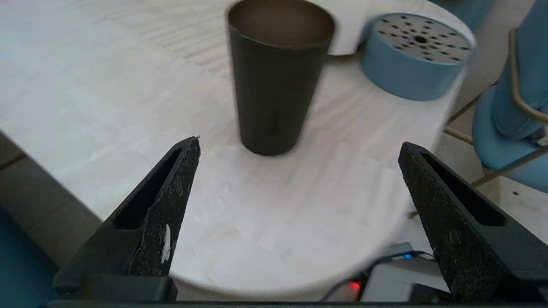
1. Can you measure the point at (138, 79) to the cup located at (278, 76)? Reply in plain English.
About 9.0 inches.
2. Can you measure the point at (191, 283) to the point at (210, 207)? Reply in plain English.
About 2.5 inches.
3. Can you measure the point at (496, 134) to the point at (352, 161)? Reply in plain English.
About 32.3 inches.
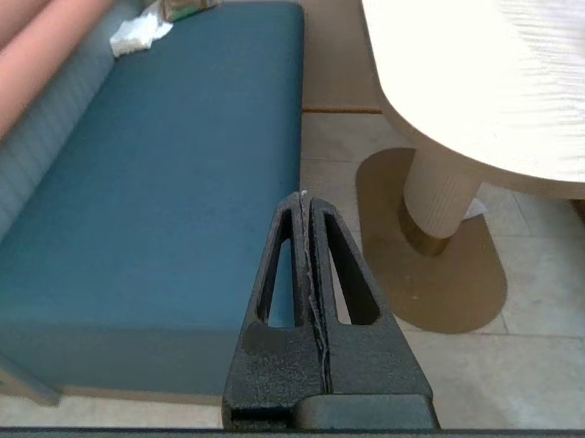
4. Can you measure the point at (22, 295) to the blue bench seat located at (149, 183)? Reply in plain English.
About 11.5 inches.
5. Can you measure the point at (394, 41) to the point at (195, 229)? Reply in plain English.
About 16.5 inches.
6. Can you measure the point at (237, 82) to the point at (248, 70)? Reply in plain English.
About 2.4 inches.
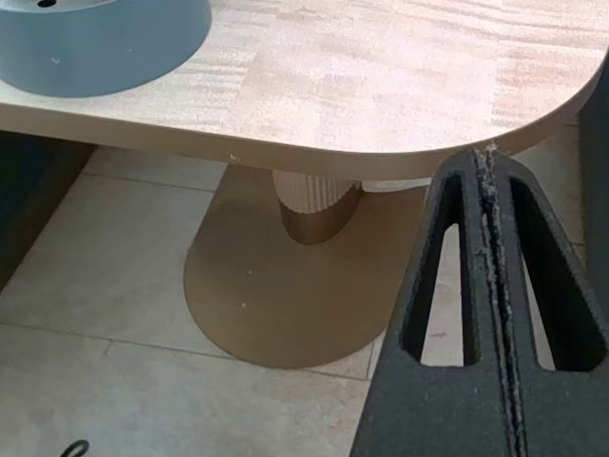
7. Can you measure the point at (407, 122) to the tray located at (78, 27)? Reply in plain English.
About 6.2 inches.
8. Can you measure the point at (136, 193) to the point at (303, 153)? Reply in plain English.
About 39.7 inches.
9. Can you measure the point at (33, 256) to the point at (141, 246)? Reply in plain English.
About 7.0 inches.
